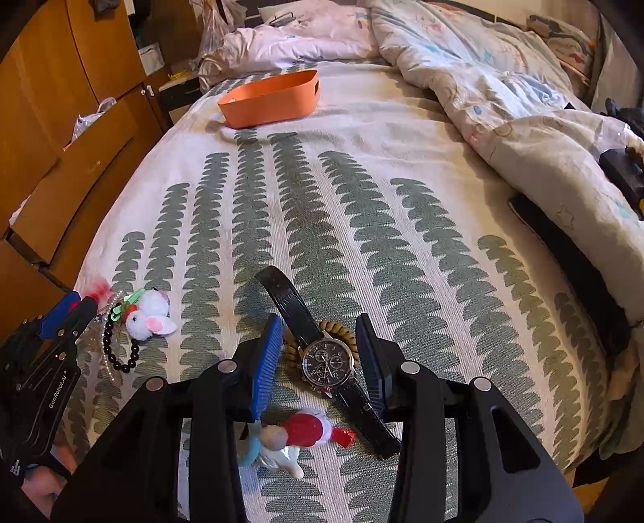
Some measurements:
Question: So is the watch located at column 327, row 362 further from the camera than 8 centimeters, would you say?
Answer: yes

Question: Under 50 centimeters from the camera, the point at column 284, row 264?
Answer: yes

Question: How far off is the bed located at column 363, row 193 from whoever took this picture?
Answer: The depth is 25.9 centimeters.

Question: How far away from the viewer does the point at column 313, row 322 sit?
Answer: About 18.1 centimeters.

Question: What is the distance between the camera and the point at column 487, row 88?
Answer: 30.8 centimeters.

